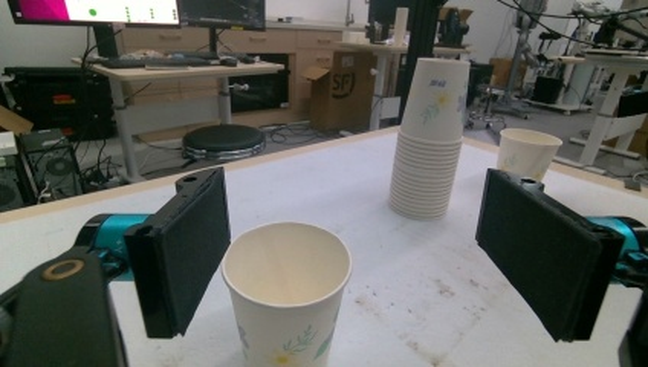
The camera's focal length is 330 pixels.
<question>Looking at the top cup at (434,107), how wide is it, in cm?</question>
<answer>Looks like 5.7cm.</answer>
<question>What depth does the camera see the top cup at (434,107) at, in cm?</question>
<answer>The camera is 33.8cm from the top cup at (434,107).</answer>
